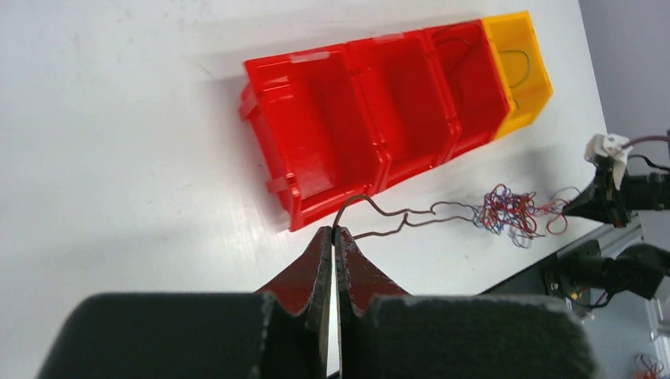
Operator: I want to know how far the spot at (x=301, y=221) is from the camera. I need it in meters. Answer in JSON.
Robot: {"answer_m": 0.386}
Operator: closer one? the spot at (x=452, y=236) / the spot at (x=132, y=114)
Answer in JSON.
Robot: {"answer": "spot at (x=132, y=114)"}
Operator: How far is the spot at (x=299, y=200) from me, looking through this camera (meters)? Answer in JSON.
Robot: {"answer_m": 0.355}
